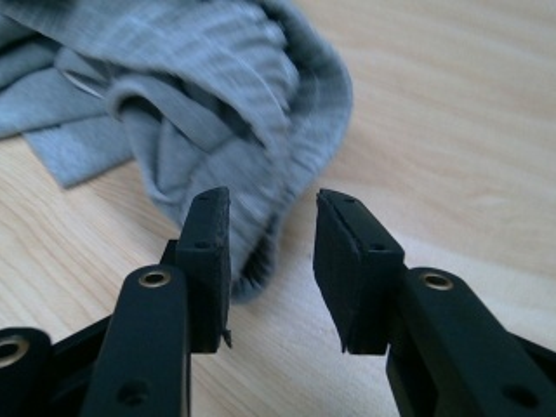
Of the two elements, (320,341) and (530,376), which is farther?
(320,341)

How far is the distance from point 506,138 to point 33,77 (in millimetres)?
265

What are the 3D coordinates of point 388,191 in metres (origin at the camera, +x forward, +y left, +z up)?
(0.189, -0.053, 0.008)

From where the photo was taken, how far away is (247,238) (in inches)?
5.15

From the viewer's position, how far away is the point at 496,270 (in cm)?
17.0

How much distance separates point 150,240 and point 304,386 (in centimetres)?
8.8

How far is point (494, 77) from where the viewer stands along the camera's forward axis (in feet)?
0.786

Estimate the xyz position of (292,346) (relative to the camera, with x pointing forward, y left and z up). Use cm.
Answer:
(14.6, -0.5, -5.3)

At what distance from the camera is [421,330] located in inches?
2.53

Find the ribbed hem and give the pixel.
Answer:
(258,157)

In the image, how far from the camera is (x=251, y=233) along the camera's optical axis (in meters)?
0.129

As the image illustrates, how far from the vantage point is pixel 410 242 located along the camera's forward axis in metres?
0.174

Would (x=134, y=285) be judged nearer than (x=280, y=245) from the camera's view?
Yes

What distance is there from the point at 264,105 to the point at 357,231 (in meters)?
0.055

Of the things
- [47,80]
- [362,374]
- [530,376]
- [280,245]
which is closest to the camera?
[530,376]

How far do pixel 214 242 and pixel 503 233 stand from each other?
0.506 feet

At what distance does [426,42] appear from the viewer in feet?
0.838

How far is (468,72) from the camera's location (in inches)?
9.49
